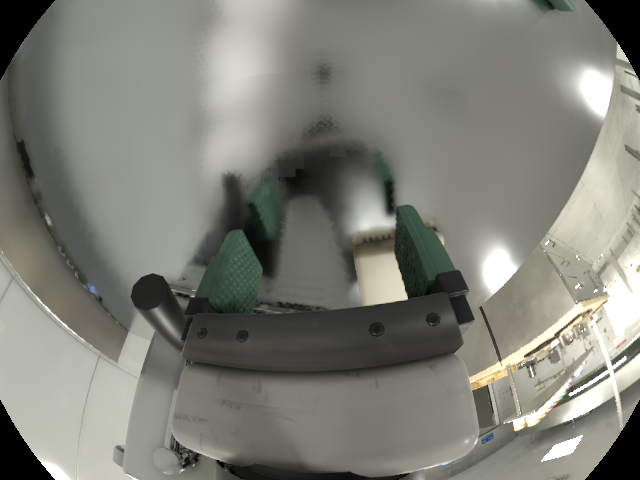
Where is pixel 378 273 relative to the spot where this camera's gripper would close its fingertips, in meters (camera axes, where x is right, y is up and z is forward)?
(0.043, -0.024, 0.026)

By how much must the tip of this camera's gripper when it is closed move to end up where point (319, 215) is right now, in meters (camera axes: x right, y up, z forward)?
(-0.001, 0.017, 0.008)

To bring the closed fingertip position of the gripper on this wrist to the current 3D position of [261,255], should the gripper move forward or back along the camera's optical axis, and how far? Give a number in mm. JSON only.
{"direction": "forward", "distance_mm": 33}

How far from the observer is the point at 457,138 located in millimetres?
99

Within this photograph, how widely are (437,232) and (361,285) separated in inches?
2.86

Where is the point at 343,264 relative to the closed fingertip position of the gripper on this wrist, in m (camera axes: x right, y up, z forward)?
(0.018, -0.019, 0.039)

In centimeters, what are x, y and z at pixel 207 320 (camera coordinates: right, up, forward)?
(-4.3, -3.1, 7.0)

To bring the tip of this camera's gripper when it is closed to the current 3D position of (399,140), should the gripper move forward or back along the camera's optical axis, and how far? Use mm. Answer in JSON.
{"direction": "back", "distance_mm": 27}

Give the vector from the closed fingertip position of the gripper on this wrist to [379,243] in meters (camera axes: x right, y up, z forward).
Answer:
(0.041, -0.002, 0.015)

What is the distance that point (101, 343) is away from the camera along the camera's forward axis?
267 millimetres

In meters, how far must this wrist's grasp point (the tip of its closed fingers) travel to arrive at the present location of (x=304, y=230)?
0.021

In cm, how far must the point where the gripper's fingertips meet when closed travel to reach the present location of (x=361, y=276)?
5.0

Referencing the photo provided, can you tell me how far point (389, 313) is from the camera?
61mm

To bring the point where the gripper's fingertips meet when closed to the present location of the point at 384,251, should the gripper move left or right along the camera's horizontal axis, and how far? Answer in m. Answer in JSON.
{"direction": "right", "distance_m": 0.043}

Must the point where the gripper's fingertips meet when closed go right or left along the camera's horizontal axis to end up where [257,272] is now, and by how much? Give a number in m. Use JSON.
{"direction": "left", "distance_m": 0.043}

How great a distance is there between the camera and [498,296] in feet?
3.844

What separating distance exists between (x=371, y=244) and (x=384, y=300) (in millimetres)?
66

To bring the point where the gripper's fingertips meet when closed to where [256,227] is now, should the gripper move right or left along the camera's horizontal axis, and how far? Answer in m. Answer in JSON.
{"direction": "left", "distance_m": 0.045}

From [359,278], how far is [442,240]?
0.069 metres

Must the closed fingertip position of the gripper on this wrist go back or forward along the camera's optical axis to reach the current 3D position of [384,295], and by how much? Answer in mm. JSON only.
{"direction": "forward", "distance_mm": 46}
